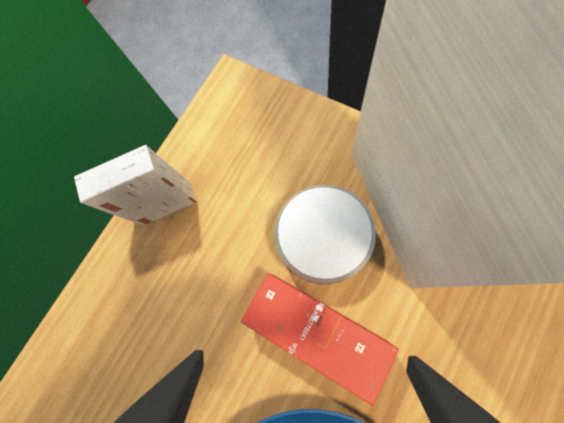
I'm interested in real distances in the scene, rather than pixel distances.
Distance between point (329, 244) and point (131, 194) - 16.6 cm
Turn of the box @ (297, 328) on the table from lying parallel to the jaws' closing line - 28 deg
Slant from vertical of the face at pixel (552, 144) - 0 deg
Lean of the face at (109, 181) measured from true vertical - 90 deg
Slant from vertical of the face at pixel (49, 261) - 0 deg
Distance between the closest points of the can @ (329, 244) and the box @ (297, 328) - 1.0 cm
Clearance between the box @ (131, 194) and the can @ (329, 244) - 9.0 cm
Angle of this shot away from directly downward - 16 deg
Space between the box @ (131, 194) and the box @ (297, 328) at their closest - 10.9 cm
